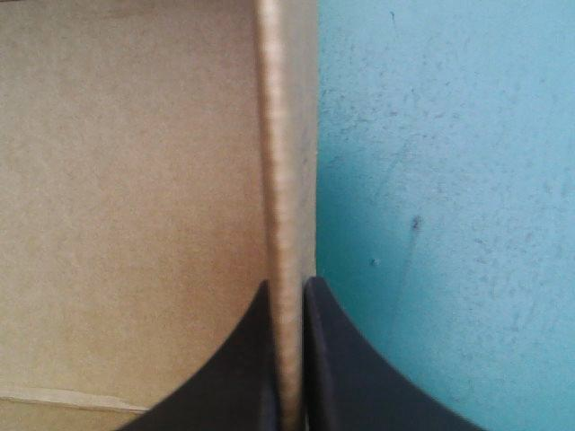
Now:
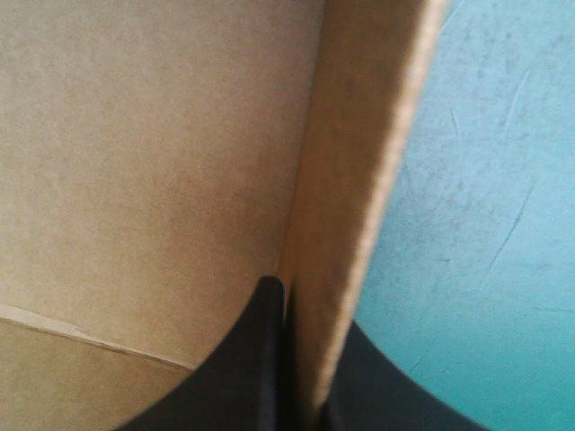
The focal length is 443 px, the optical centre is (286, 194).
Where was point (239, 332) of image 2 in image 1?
on the gripper
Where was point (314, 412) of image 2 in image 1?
on the gripper
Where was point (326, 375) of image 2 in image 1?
on the gripper
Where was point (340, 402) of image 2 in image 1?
on the gripper
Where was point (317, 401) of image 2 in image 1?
on the gripper
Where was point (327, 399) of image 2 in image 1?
on the gripper
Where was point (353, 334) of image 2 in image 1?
on the gripper
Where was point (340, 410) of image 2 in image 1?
on the gripper
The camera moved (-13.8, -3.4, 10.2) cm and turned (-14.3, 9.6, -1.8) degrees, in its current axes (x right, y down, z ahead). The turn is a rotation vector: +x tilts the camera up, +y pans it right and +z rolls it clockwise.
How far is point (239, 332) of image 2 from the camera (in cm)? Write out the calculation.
Same point in image 1: it moves with the camera, so can't triangulate
Depth by eye: about 9.0 cm
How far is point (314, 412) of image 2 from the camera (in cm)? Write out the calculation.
Same point in image 1: it moves with the camera, so can't triangulate
Depth by eye: about 7.3 cm
